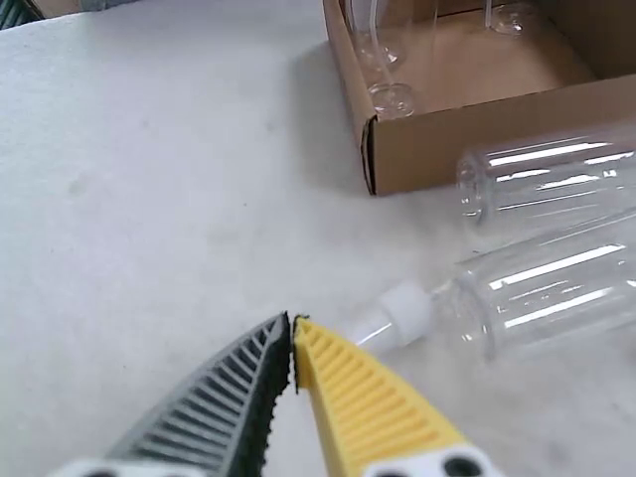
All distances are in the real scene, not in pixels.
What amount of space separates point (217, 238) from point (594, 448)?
221mm

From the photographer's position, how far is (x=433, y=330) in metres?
0.23

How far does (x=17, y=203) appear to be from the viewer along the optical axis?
324 millimetres

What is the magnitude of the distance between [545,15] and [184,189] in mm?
323

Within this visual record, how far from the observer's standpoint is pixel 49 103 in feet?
1.26

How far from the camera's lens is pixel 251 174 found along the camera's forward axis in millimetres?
305

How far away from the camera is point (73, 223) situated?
0.30 m

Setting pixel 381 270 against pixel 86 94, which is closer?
pixel 381 270

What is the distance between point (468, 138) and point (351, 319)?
122 mm

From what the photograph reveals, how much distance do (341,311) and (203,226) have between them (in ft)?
0.36

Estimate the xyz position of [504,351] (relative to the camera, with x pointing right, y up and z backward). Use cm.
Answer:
(9.0, -5.4, -21.8)

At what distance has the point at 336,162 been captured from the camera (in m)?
0.30

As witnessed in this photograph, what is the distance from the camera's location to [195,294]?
259 millimetres

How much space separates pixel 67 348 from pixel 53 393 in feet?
0.08

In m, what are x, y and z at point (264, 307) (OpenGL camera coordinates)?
(-0.030, -0.037, -0.248)

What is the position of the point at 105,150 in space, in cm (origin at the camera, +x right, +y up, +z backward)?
(-16.2, 6.8, -34.0)

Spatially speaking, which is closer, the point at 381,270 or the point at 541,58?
the point at 381,270

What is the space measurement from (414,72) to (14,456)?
35.4cm

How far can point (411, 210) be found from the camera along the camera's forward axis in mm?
270

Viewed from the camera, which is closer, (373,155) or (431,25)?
(373,155)

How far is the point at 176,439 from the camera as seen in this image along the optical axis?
84mm
